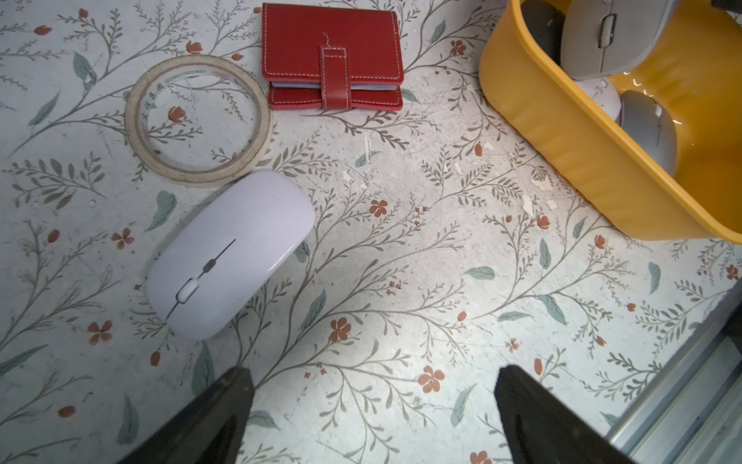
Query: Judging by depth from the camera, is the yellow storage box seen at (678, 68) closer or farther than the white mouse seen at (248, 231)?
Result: farther
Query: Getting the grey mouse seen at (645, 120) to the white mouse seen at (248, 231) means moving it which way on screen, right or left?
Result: left
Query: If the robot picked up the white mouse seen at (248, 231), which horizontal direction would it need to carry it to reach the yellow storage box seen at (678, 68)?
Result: right
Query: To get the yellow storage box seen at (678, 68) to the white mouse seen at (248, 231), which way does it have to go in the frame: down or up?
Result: down
